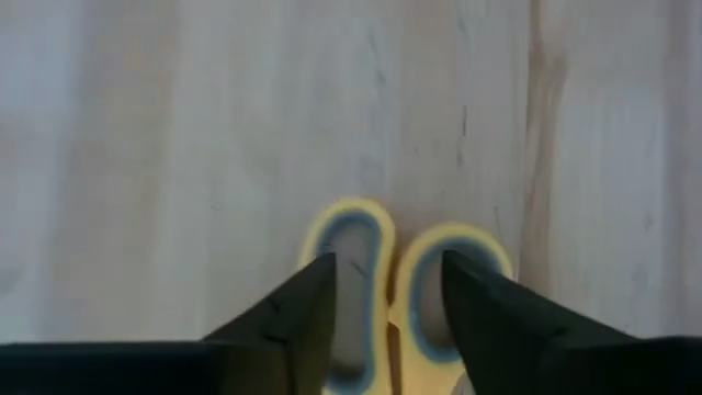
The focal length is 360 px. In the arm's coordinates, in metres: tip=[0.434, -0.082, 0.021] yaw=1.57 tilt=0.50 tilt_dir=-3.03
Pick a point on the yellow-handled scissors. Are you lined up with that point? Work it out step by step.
Yellow-handled scissors: pixel (432, 369)
Going straight down, the gripper lands at: (385, 262)
Offset right in the image ≈ 0.015 m
Offset up in the image ≈ -0.034 m
Image right, in the arm's axes = (cos(yaw), sin(yaw)) = (cos(1.57), sin(1.57)) = (0.001, 1.000)
Image up, in the arm's axes = (-sin(yaw), cos(yaw)) = (-1.000, 0.001)
Move = offset right × image right + offset up × image up = 0.015 × (0.001, 1.000) + (-0.034) × (-1.000, 0.001) = (0.034, 0.015) m
Target = tip + move = (0.434, -0.082) + (0.034, 0.015) = (0.468, -0.067) m
Length of the move = √(0.034² + 0.015²) = 0.037 m
Lined up (within 0.02 m)? 0.037 ≥ 0.02, so no
